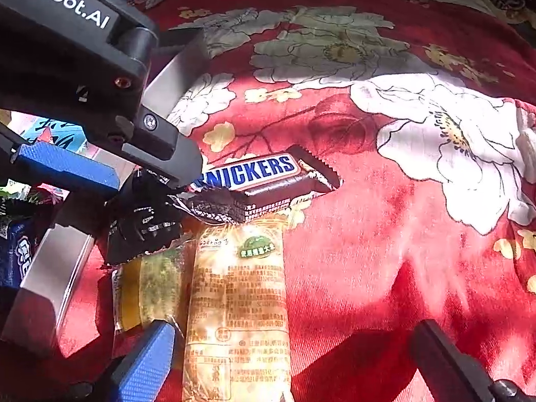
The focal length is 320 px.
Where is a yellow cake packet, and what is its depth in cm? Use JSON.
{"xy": [238, 327], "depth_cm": 11.3}
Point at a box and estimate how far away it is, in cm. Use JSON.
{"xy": [48, 281], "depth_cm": 12.4}
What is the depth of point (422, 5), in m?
0.43
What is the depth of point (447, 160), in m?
0.17
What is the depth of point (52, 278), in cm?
12.6
